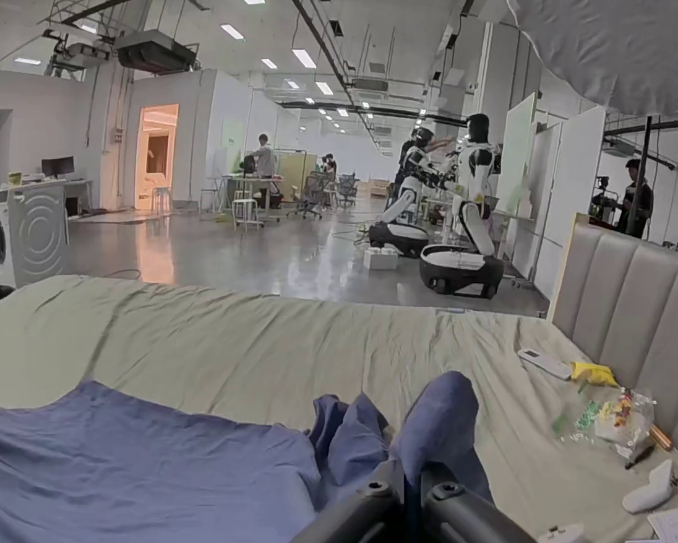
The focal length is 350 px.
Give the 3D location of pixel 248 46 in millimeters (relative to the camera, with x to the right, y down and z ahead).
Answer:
(-2166, -4851, 6625)

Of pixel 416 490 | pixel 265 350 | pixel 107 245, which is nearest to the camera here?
pixel 416 490

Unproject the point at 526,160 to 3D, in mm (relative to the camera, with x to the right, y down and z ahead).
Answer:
(2021, -1306, 3434)

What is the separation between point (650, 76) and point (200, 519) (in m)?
1.467

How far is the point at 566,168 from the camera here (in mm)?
2682

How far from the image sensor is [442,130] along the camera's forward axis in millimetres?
6632

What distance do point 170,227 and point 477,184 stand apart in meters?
4.819

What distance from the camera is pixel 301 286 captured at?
3003 mm

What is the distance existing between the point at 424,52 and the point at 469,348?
7664 millimetres

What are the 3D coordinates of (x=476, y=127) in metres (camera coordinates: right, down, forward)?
(1.095, -1.249, 2.678)

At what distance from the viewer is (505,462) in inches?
17.12

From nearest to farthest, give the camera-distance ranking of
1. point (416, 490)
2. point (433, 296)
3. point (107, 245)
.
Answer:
point (416, 490), point (433, 296), point (107, 245)

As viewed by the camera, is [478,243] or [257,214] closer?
[478,243]

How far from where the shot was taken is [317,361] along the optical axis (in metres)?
0.737

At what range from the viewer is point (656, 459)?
378 mm

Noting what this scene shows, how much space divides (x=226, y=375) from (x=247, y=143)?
7154mm

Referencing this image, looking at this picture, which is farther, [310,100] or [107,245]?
[310,100]

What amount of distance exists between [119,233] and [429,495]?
618.1cm

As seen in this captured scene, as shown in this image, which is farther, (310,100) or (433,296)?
(310,100)

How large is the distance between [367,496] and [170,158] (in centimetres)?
779.5

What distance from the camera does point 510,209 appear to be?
136.89 inches

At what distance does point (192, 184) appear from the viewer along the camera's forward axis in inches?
263.55

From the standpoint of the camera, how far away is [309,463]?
0.443 metres
